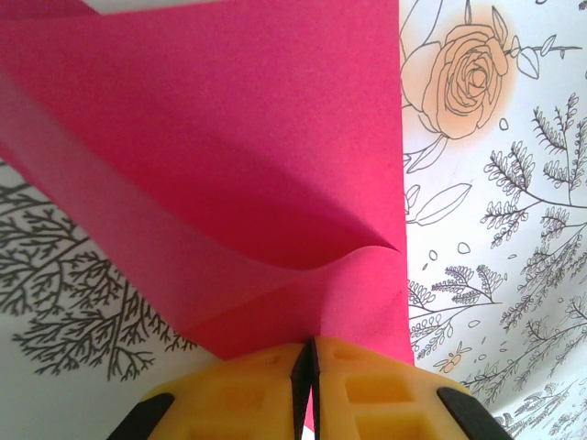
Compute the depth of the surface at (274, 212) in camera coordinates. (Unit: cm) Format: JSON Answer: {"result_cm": 7.2}
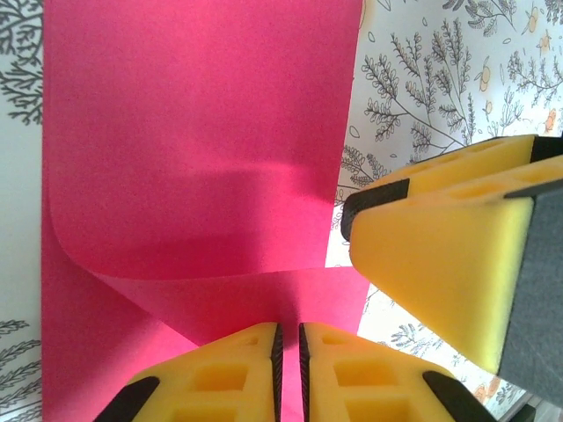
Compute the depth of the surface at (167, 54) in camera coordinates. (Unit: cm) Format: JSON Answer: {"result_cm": 8.8}
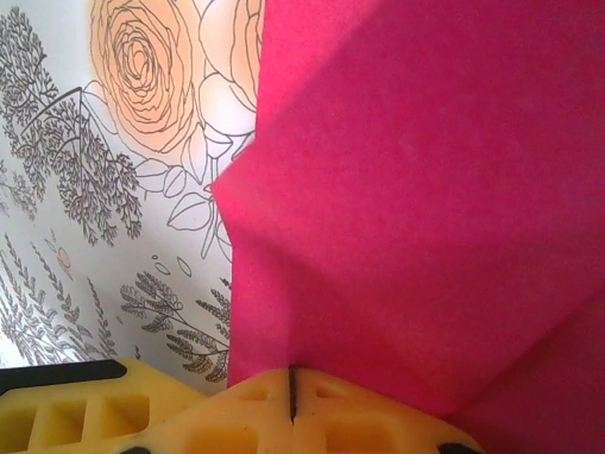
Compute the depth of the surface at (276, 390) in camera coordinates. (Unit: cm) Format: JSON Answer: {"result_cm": 8.1}
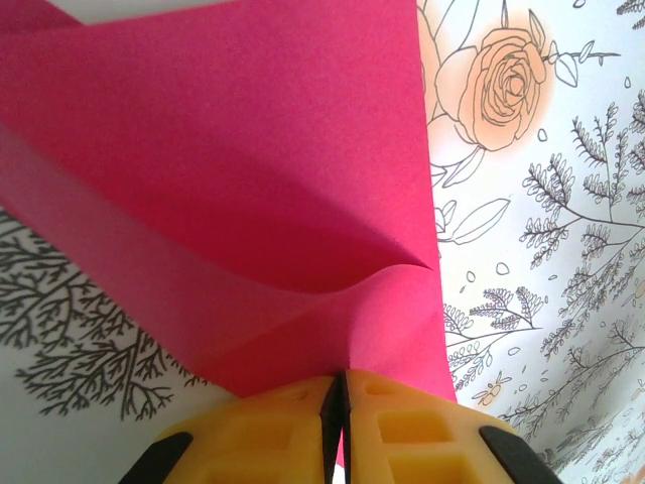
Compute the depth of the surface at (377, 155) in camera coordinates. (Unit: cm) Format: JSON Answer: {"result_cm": 7.5}
